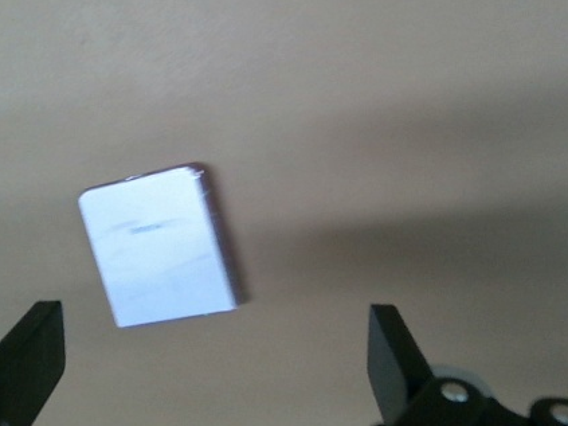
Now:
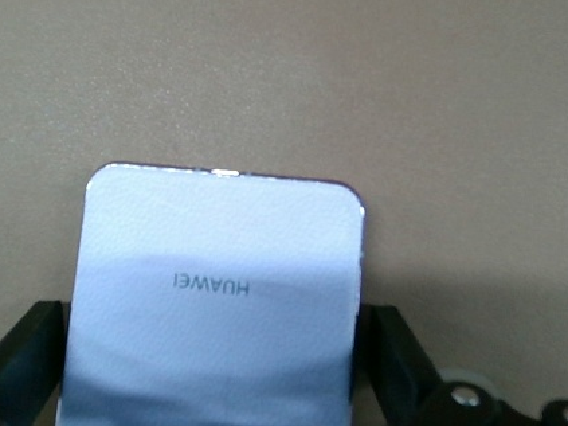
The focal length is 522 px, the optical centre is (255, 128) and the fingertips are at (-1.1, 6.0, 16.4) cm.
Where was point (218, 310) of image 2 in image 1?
[153, 238]
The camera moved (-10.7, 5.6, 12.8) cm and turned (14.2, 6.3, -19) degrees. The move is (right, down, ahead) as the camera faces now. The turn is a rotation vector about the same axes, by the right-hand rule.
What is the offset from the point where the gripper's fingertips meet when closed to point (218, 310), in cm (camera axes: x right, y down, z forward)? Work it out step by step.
Match in image 1: (153, 238)
Lens distortion: small
Without the rotation = (153, 238) rotated by (-14.2, -6.3, 19) degrees = (25, 332)
Disparity in x = 25 - 218 = -193 px
Pixels from centre = 25 - 255 = -230 px
Depth = (focal length * move right - pixels from centre * move ahead) / disparity = (522 * (-10.7) - (-230) * 12.8) / (-193) = (-5585.4 - (-2944)) / (-193) = -2641.4 / (-193) = 13.7 cm
Right of the camera = (x - centre x) * depth / focal length = (218 - 255) * 13.7 / 522 = -1.0 cm
Down from the camera = (y - centre y) * depth / focal length = (310 - 128) * 13.7 / 522 = 4.8 cm
Offset = (right, down, depth) - fingertips = (-1.0, 4.8, 13.7) - (-1.1, 6.0, 16.4) = (0.1, -1.2, -2.7) cm
Between the fingers? maybe
